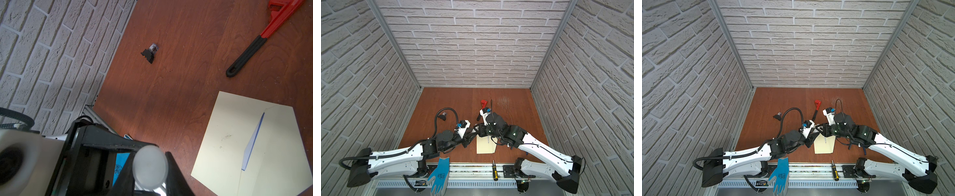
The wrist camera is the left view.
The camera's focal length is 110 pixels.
Looking down the gripper's axis, the fingertips are behind the letter at (252, 144) by 10.2 cm.
To center on the letter at (252, 144), the arm must translate right.
